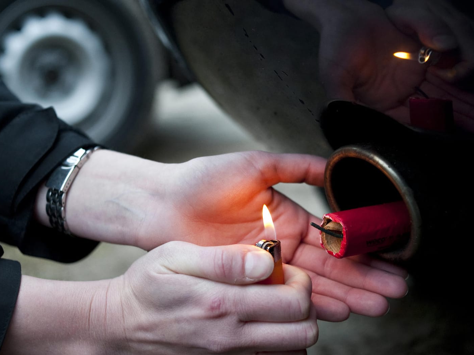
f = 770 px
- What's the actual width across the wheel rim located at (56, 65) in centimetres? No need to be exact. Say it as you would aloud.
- thirty-eight centimetres
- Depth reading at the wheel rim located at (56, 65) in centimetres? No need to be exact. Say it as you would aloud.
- two hundred fifty-eight centimetres
